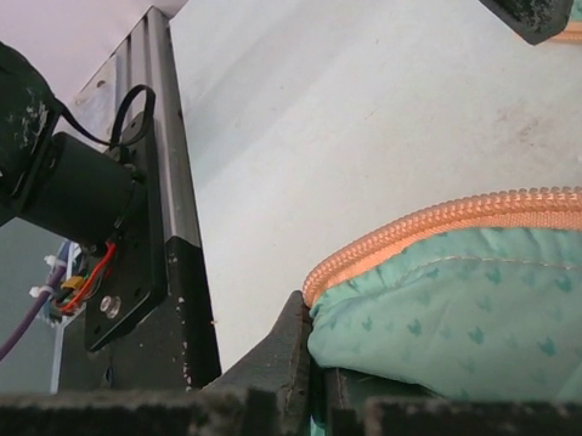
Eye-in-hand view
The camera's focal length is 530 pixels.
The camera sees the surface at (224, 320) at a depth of 25.8 cm.
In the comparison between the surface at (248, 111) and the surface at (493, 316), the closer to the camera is the surface at (493, 316).
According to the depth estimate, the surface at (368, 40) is 28.2 cm from the camera.
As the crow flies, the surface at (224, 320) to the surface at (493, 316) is 18.9 cm.
